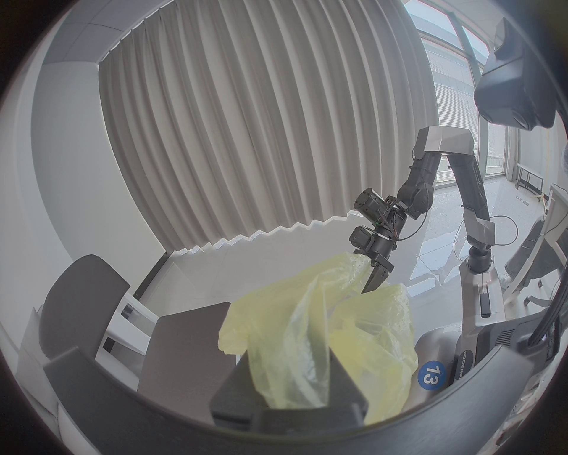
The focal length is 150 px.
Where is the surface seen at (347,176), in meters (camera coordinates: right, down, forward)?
(0.570, -0.467, 1.316)

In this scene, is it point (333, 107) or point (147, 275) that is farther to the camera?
point (147, 275)

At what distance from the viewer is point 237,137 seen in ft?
3.700

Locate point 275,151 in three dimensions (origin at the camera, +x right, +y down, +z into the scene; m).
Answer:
(-0.086, -0.642, 1.228)

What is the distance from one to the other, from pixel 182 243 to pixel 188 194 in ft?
2.286

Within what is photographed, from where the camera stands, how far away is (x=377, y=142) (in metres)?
1.072

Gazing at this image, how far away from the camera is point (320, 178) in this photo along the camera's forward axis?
1.309m

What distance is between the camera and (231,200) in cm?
141.2

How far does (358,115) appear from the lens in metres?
1.005

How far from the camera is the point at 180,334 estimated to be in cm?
37.7

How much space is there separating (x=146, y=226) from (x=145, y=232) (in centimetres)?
8.4

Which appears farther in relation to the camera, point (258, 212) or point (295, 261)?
point (258, 212)

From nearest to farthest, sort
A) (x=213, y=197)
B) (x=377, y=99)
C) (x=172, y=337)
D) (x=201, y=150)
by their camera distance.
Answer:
1. (x=172, y=337)
2. (x=377, y=99)
3. (x=201, y=150)
4. (x=213, y=197)

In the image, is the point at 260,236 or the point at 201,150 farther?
the point at 260,236

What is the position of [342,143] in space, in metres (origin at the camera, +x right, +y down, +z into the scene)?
(0.483, -0.709, 1.158)

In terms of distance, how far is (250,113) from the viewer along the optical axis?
3.436 feet

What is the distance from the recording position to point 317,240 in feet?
4.335

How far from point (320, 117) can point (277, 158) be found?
1.628 ft

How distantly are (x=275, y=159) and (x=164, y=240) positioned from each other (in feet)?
5.614

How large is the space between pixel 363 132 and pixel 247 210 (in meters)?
1.298

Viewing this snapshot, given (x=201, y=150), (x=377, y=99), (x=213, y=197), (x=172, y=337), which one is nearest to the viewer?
(x=172, y=337)

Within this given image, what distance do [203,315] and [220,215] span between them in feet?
4.027

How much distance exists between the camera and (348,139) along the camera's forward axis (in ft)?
3.706
